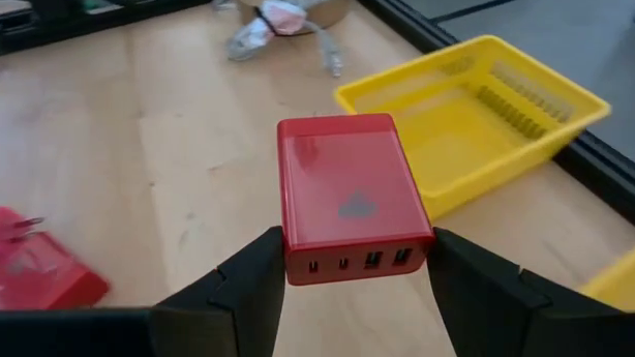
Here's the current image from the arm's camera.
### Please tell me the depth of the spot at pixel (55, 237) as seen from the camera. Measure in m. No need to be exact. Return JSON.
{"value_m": 0.25}

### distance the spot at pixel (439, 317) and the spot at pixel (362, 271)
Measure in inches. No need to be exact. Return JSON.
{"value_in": 5}

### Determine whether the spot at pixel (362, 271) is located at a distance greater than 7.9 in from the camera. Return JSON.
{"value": false}

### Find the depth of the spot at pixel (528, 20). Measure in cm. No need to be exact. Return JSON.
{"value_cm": 203}

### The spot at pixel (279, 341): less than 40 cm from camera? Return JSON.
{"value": true}

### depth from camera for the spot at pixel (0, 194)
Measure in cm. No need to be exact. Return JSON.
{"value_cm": 28}

